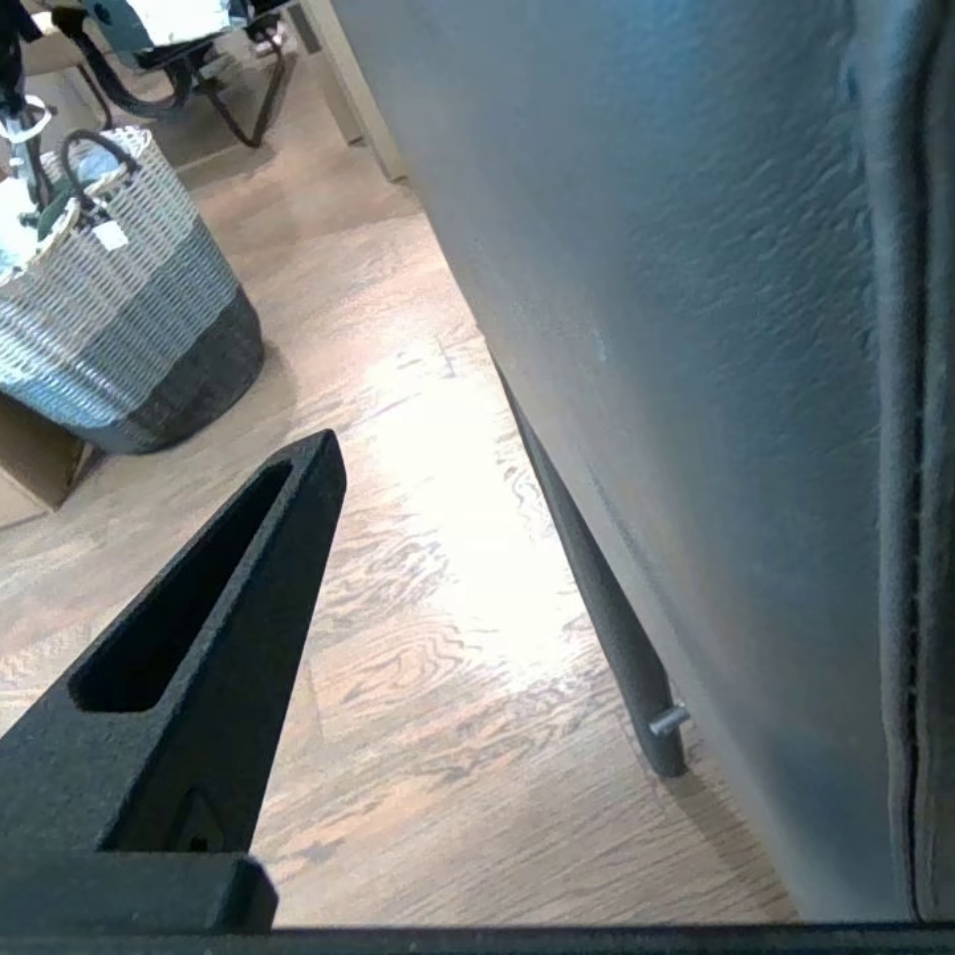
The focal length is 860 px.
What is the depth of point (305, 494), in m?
0.10
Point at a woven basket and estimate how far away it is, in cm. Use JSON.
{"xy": [112, 336], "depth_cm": 124.0}
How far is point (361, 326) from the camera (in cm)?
146.4
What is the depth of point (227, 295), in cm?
141.3
